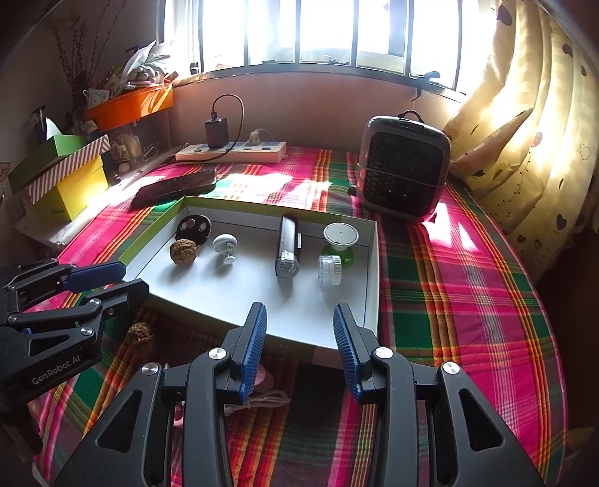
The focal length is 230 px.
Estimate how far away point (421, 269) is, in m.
0.231
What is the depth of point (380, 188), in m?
0.276
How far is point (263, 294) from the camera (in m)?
0.204
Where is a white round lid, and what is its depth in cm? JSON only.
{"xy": [341, 235], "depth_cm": 21.5}
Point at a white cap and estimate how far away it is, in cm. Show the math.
Location: (329, 264)
Edges: (330, 255), (330, 285)
Apparent size = 285 − 255 = 30 px
Real size ≈ 2.6 cm
Depth = focal length × real size / apparent size = 230 × 2.6 / 30 = 19.9 cm
